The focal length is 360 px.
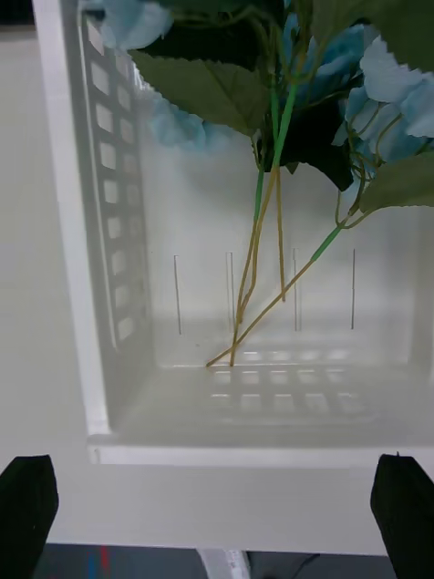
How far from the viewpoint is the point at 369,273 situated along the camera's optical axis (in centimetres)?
30.9

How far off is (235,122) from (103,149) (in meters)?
0.093

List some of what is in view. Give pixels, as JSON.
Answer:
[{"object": "blue flowers", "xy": [400, 83]}]

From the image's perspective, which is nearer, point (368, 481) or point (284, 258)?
point (284, 258)

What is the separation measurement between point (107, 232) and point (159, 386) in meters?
0.139

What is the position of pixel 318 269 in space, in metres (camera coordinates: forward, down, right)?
(0.313, -0.018, 0.089)

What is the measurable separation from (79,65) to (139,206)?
0.368 feet

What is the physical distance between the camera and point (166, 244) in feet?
1.044

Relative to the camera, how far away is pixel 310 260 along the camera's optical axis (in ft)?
1.022

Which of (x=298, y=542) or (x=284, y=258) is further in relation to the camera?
(x=298, y=542)

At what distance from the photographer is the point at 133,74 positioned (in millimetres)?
293

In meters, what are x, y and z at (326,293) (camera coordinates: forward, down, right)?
(0.316, 0.003, 0.097)

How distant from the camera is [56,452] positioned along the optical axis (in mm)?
379

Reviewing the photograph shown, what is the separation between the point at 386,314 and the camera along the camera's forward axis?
0.314m

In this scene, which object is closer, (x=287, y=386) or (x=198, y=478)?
(x=287, y=386)

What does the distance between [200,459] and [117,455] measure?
55mm

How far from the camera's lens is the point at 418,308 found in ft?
1.011

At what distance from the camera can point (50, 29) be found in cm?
19.8
